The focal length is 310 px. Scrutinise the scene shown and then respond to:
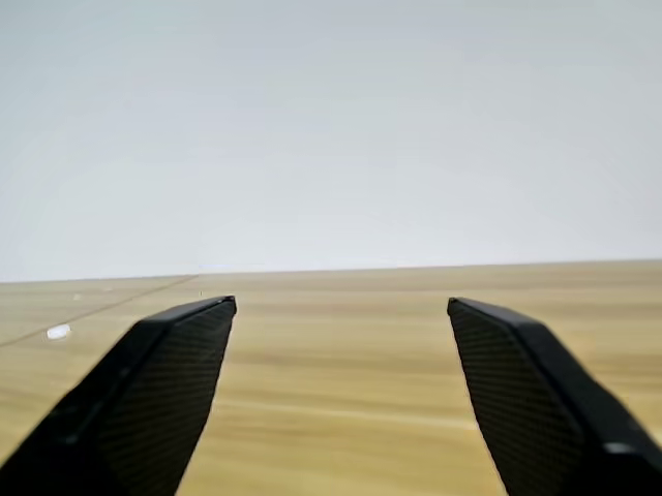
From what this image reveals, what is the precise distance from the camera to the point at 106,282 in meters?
0.729

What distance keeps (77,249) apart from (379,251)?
70.1 cm

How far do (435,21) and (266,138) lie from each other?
33.4 cm

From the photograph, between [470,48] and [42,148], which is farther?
[42,148]

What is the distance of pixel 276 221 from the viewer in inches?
24.56

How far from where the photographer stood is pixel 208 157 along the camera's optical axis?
616mm

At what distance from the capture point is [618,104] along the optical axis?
1.527 ft

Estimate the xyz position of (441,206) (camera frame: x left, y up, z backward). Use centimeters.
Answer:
(-18.7, 10.7, -55.5)

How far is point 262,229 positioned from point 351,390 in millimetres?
442

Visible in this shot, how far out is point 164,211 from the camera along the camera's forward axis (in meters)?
0.665

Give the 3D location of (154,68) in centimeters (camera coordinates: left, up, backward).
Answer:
(34.2, 37.3, -59.0)

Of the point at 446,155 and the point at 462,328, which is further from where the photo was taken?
the point at 446,155

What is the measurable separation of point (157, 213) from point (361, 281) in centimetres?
45.9

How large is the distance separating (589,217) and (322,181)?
456 mm

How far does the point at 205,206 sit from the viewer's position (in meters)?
0.645

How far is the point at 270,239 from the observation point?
2.089 ft

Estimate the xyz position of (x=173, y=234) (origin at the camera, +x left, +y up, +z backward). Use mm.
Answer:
(351, 69, -677)

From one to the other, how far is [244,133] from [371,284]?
0.370 meters

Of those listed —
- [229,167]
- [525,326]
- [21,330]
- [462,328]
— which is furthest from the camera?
[229,167]

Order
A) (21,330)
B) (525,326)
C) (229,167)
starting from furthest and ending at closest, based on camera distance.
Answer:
(229,167)
(21,330)
(525,326)

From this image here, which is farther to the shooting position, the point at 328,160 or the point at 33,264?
the point at 33,264

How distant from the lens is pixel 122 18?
57.5cm

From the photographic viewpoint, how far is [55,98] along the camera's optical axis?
640 mm
